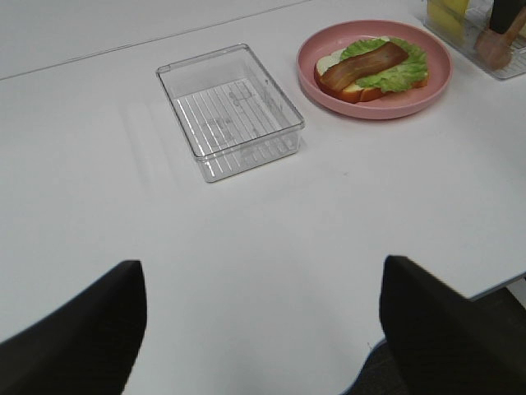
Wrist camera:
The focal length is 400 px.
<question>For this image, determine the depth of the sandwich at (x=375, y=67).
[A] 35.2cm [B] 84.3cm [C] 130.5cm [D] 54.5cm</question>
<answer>[D]</answer>
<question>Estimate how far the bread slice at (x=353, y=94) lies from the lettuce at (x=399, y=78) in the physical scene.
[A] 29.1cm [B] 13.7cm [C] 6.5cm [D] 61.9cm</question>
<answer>[C]</answer>
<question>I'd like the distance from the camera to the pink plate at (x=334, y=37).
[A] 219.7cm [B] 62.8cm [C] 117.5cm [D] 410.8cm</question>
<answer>[B]</answer>
